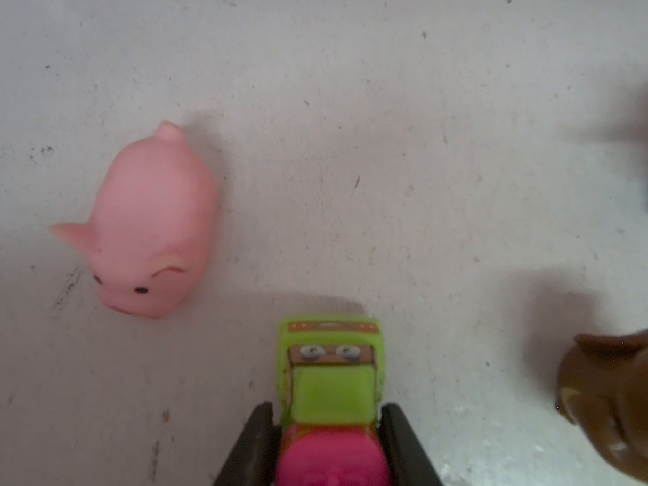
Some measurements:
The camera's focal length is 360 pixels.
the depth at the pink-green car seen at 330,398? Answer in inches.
3.2 in
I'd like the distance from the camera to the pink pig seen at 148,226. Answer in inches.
3.6 in
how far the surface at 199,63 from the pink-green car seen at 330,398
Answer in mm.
109 mm
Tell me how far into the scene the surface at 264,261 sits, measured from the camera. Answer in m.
0.113 m
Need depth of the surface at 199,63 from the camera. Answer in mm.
122 mm
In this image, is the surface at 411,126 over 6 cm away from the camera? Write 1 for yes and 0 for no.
1
